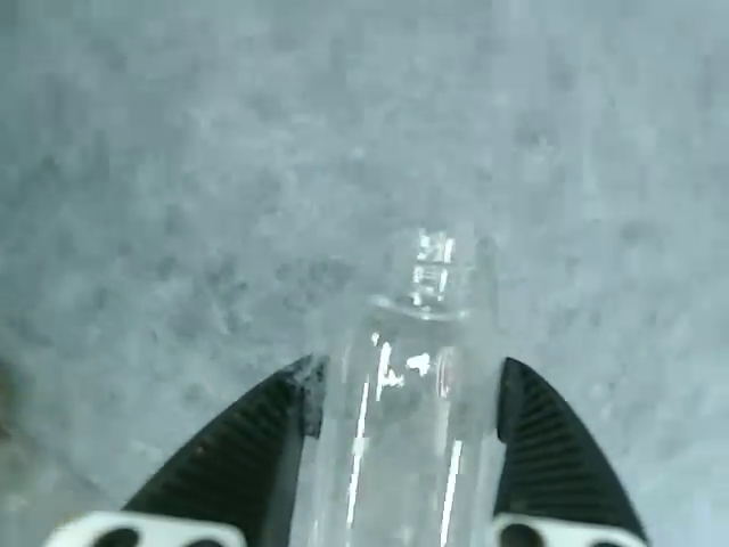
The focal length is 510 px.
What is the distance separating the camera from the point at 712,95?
10.3 cm

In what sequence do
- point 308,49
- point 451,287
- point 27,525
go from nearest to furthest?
point 308,49 → point 451,287 → point 27,525

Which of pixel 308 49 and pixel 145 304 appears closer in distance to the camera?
pixel 308 49

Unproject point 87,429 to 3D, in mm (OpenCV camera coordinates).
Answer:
(-81, 43, 144)

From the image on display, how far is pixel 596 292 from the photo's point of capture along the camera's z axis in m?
0.13

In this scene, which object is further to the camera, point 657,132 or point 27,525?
point 27,525

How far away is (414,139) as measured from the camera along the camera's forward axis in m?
0.10

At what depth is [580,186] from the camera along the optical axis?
112 millimetres

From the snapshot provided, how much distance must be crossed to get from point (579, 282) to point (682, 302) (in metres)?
0.03

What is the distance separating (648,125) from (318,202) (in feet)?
0.23

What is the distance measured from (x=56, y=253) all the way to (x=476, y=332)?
0.320 ft

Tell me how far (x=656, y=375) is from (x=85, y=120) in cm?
15.1

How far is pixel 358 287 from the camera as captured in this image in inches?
4.73

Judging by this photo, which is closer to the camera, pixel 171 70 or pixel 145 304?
pixel 171 70

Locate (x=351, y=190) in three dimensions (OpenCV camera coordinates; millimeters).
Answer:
(-6, -18, 111)

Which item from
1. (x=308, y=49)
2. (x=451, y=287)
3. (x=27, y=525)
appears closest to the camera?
(x=308, y=49)

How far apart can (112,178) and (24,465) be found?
0.10 m

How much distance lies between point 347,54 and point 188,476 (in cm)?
8.0

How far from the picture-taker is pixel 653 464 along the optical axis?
15.9cm

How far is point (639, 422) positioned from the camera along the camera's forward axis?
0.489 feet

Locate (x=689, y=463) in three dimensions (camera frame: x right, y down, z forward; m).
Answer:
(0.097, 0.059, 0.159)

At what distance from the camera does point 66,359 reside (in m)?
0.13

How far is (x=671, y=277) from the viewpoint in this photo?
0.407ft
